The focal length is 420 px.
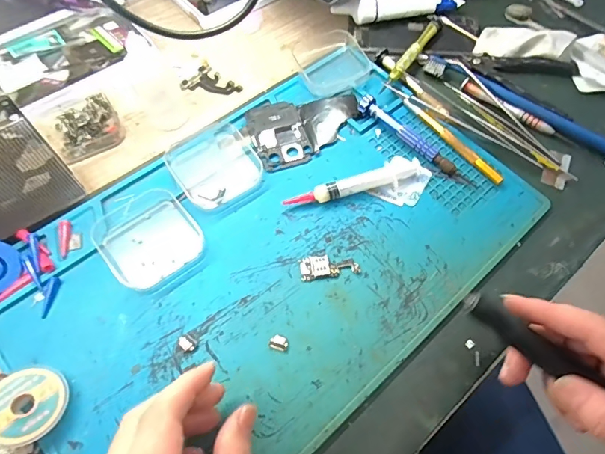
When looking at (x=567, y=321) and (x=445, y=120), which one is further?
(x=445, y=120)

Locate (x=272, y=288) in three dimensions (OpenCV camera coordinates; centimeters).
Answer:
(-2.0, 4.5, 31.1)

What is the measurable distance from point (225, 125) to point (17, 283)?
190mm

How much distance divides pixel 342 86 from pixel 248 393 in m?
0.28

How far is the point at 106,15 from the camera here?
45.8 centimetres

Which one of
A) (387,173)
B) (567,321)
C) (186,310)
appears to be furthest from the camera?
(387,173)

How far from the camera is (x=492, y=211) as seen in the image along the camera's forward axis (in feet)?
1.08

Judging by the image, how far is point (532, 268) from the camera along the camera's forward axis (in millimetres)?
304

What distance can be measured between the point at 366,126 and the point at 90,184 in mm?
231

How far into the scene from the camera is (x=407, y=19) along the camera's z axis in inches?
17.09

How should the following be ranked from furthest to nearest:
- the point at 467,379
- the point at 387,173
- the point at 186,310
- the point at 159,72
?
the point at 159,72
the point at 387,173
the point at 186,310
the point at 467,379

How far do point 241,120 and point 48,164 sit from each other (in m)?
0.14

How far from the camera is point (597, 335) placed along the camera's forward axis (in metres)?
0.20

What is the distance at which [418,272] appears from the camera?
0.31 meters

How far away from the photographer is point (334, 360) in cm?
28.4

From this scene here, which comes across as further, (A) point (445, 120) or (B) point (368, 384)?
(A) point (445, 120)

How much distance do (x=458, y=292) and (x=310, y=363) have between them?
4.64 inches

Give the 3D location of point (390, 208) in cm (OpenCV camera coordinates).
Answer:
(7.2, -1.5, 33.7)

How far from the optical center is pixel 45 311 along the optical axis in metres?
0.31

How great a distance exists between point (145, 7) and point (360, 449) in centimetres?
46.6

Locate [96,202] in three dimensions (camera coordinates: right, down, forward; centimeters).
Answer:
(-15.6, -1.9, 35.1)

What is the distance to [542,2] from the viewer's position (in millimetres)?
451
